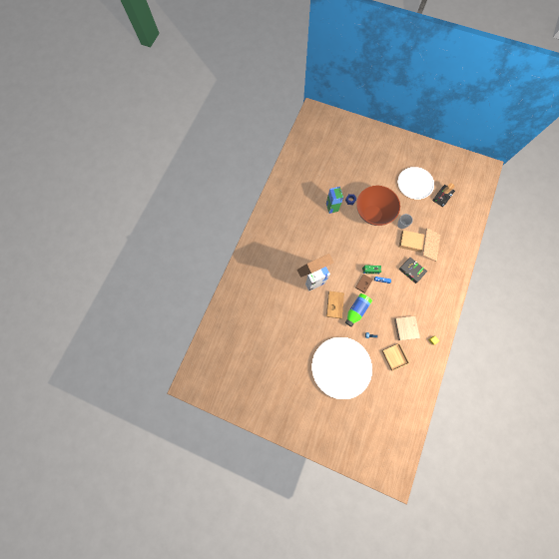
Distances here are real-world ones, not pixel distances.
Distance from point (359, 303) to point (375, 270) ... 15 cm
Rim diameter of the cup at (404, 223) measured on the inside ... 4 cm
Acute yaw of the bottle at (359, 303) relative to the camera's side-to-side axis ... 55°
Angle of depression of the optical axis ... 76°
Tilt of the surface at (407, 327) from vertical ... 90°
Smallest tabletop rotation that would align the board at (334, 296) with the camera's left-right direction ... 82°
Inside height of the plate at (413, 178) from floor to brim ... 1 cm
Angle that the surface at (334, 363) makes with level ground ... 0°
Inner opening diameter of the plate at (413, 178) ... 14 cm
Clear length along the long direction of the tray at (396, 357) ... 7 cm
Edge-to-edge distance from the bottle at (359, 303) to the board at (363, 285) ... 2 cm
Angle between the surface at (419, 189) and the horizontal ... 1°
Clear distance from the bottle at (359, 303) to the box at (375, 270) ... 9 cm
